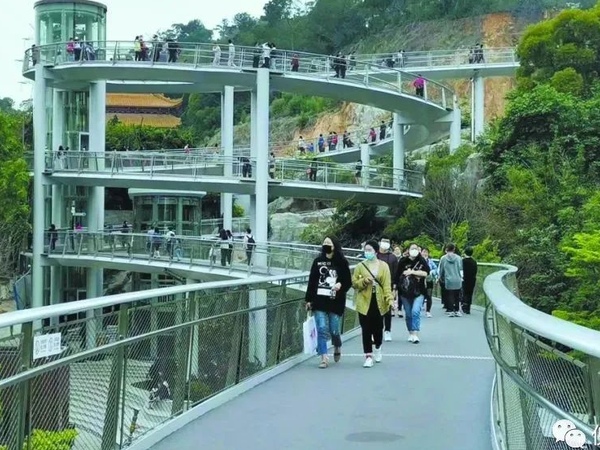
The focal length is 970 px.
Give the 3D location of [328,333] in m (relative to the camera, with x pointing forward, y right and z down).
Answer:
(13.19, 0.39, 1.47)

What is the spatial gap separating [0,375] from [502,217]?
107 ft

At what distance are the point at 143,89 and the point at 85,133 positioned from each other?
6.67 m

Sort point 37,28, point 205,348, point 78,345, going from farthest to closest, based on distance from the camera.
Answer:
point 37,28 → point 205,348 → point 78,345

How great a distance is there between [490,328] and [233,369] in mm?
3384

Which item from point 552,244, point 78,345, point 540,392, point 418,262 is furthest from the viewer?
point 552,244

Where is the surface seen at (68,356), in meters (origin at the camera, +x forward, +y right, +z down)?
(6.18, -1.48, 0.84)

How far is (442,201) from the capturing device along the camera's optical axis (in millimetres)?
43839

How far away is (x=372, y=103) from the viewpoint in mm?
46085

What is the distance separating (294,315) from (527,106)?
2933 centimetres

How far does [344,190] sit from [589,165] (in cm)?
1061

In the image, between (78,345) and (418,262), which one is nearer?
(78,345)

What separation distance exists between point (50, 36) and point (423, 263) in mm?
35594

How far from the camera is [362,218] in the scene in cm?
5039

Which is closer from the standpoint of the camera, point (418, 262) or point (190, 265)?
point (418, 262)

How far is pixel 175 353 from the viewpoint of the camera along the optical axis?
341 inches

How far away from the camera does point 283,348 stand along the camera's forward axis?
1295cm

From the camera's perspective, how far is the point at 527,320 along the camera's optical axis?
195 inches

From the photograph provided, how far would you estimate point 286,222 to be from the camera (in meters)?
63.3

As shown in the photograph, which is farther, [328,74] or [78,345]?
[328,74]

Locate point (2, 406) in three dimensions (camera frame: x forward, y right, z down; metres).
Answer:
(5.26, -1.63, 0.99)

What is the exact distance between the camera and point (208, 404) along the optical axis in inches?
369

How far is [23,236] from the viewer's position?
51515 millimetres
